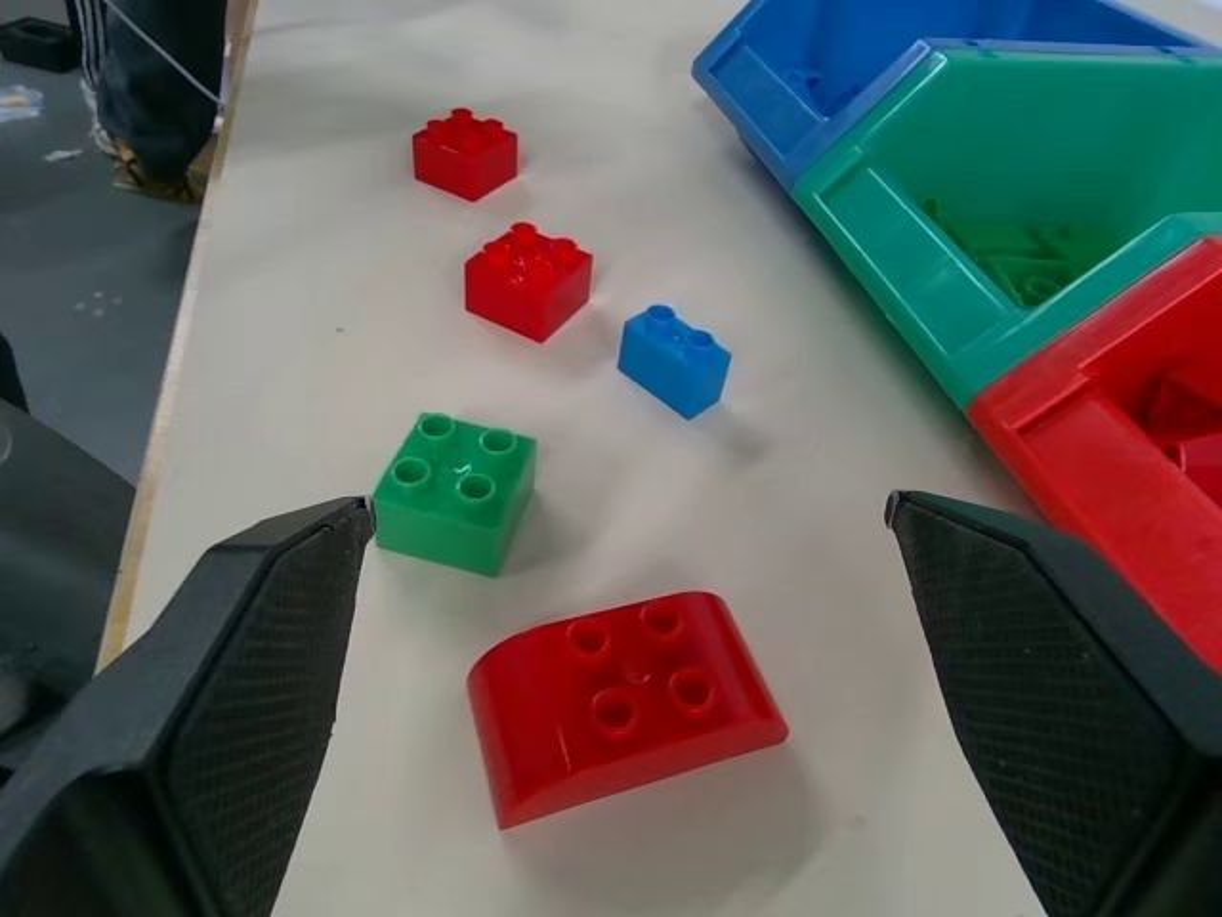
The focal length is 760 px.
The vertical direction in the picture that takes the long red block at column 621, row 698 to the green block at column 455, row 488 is up.
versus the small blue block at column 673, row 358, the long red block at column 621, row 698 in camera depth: closer
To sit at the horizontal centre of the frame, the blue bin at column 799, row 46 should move left.
